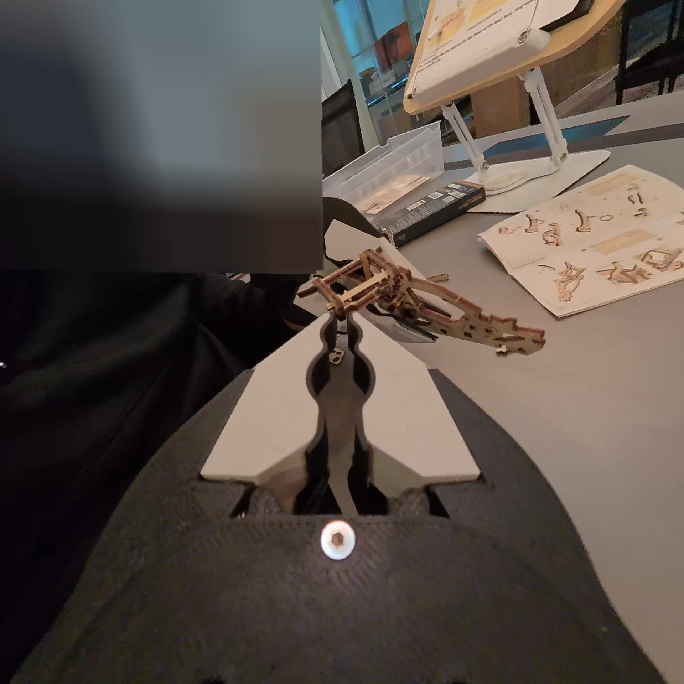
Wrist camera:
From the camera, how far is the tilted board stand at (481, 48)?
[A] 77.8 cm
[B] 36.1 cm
[B]

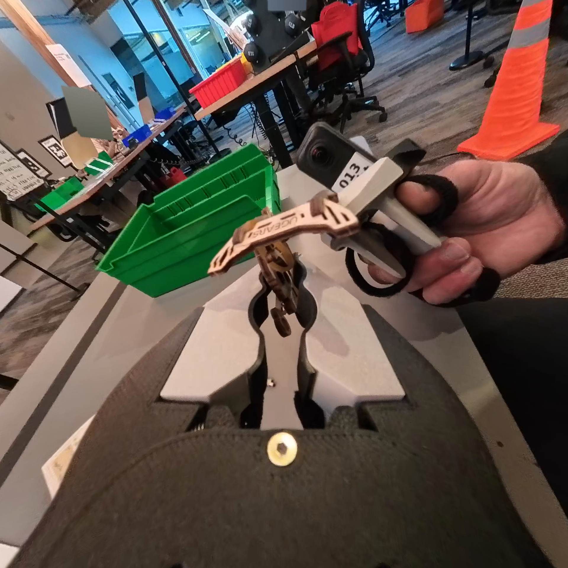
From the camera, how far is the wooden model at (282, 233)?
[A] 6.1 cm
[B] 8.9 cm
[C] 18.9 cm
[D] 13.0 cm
[B]

